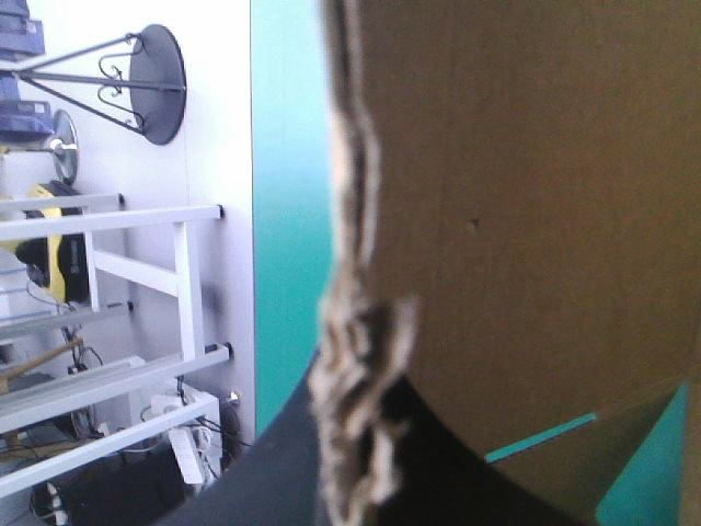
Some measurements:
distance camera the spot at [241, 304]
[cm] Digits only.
202.8
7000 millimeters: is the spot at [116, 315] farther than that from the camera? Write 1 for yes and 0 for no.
0
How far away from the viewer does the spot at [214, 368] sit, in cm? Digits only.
225.1
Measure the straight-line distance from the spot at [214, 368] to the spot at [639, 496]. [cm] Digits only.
210.9
